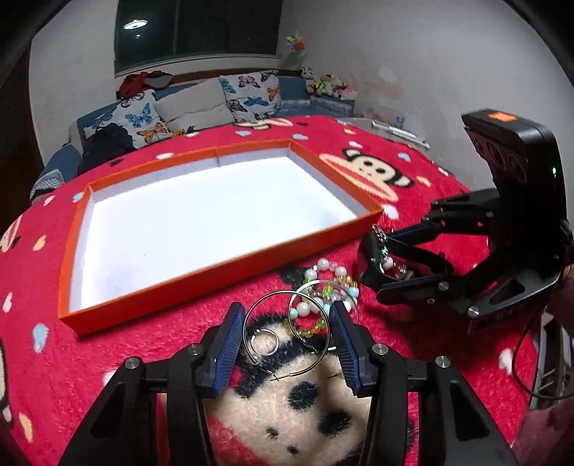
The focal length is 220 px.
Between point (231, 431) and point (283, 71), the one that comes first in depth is point (231, 431).
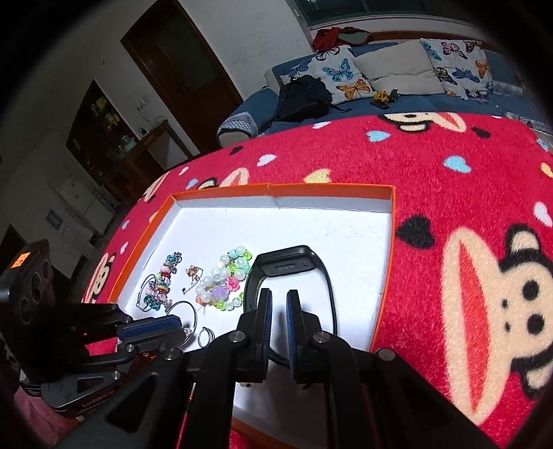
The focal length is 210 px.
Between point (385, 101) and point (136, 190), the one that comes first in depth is point (385, 101).
